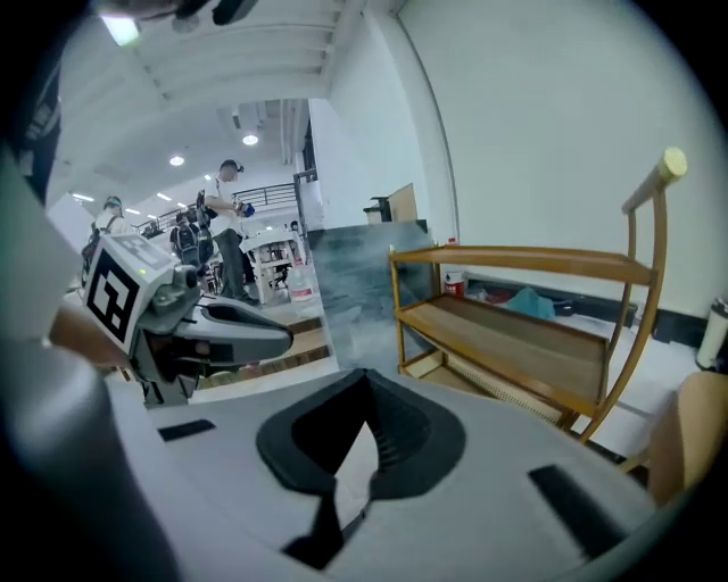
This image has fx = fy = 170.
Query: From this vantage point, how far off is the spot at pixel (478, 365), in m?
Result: 0.332 meters
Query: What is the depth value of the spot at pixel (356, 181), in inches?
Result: 53.9 inches
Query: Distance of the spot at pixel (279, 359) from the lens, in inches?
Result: 41.4 inches
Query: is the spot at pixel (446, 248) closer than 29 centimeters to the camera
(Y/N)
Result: N
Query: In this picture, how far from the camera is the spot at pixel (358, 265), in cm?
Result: 62.5 centimeters
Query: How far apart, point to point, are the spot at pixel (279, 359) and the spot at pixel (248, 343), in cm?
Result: 115.6 centimeters
